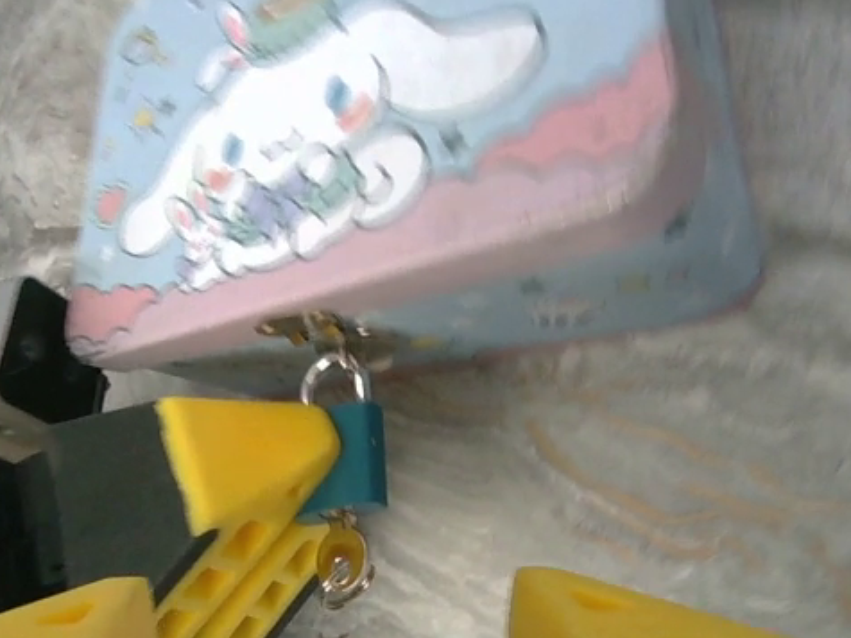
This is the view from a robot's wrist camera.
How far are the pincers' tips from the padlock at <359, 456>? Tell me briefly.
6.5 cm away.

